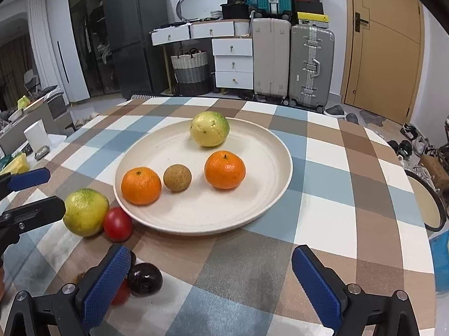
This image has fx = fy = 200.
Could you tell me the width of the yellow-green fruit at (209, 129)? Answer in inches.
The physical width of the yellow-green fruit at (209, 129) comes out to 2.2 inches.
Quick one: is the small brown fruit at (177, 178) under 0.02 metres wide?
no
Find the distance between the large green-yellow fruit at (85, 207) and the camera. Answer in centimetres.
The z-distance from the camera to the large green-yellow fruit at (85, 207) is 16.6 centimetres.
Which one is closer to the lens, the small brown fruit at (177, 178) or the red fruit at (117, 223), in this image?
Comparing how far the small brown fruit at (177, 178) and the red fruit at (117, 223) are from the camera, the nearer is the red fruit.
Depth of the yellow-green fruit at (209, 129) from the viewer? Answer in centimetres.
In camera coordinates, the yellow-green fruit at (209, 129) has a depth of 25.5 centimetres.
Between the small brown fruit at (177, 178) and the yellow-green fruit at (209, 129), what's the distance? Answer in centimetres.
As the crow flies, the small brown fruit at (177, 178) to the yellow-green fruit at (209, 129) is 8.8 centimetres.
